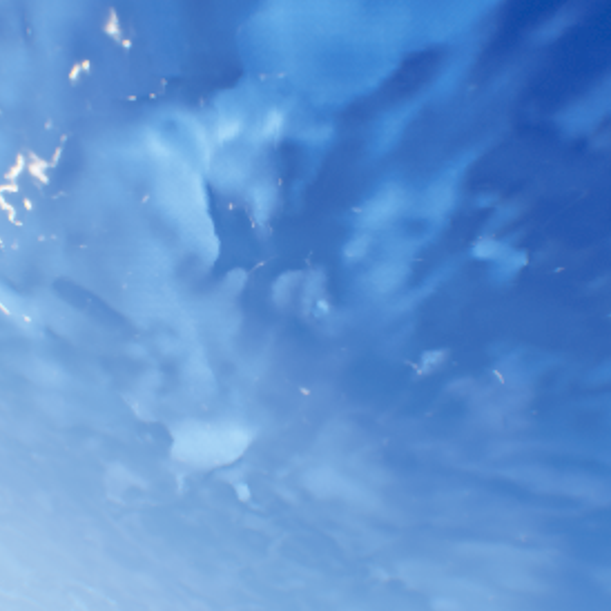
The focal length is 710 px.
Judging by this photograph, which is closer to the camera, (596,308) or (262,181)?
(596,308)

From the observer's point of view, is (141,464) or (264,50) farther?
(141,464)

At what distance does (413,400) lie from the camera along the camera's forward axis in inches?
478

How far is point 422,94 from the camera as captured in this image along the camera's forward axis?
27.7ft

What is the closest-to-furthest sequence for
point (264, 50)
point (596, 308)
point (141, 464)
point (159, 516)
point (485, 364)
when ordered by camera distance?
1. point (264, 50)
2. point (596, 308)
3. point (485, 364)
4. point (141, 464)
5. point (159, 516)

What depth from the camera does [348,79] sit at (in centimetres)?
864

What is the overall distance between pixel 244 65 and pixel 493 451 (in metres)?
7.40

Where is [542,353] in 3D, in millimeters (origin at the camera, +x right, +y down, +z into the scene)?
(3259, 638, 10391)

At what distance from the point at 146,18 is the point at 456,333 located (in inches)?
245

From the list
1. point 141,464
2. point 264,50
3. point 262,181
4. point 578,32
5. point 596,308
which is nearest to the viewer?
point 578,32

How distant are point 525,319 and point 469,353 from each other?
1.13 meters

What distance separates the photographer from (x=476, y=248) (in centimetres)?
962

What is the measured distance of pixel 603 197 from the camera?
8.47 meters

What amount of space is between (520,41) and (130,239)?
286 inches

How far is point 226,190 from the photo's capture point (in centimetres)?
1063

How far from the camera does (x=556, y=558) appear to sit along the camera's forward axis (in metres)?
13.5

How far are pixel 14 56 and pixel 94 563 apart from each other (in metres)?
19.0

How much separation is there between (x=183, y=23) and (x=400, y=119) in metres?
3.06

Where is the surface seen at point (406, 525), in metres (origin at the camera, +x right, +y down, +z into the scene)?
(1.94, 4.34, 14.76)

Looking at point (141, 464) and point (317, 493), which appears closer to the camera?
point (317, 493)

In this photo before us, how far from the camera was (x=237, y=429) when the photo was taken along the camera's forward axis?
15.0 m

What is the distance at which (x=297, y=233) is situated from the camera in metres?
10.7

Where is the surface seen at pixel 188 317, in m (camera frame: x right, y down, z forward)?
(-2.22, 0.20, 13.11)
